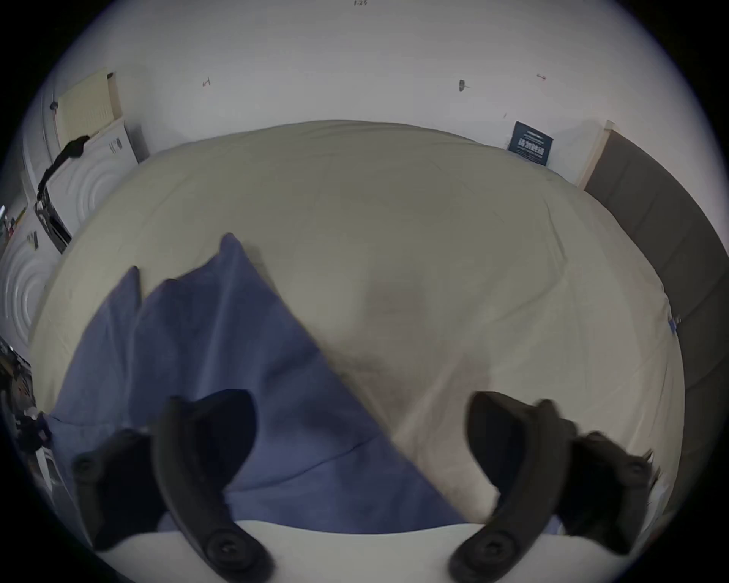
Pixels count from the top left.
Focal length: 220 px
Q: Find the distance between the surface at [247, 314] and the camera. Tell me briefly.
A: About 0.143 metres from the camera.
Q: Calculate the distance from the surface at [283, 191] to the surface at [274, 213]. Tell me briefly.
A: My estimate is 0.051 metres.
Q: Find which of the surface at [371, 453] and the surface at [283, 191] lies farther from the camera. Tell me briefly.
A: Farther: the surface at [283, 191]
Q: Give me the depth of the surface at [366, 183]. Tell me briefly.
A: The surface at [366, 183] sits about 0.261 metres away.
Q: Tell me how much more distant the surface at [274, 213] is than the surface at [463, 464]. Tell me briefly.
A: Just about 0.123 metres.
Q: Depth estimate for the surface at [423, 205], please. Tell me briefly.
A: The depth is 0.235 metres.
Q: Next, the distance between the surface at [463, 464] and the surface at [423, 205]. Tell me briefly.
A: Straight line: 0.250 metres.
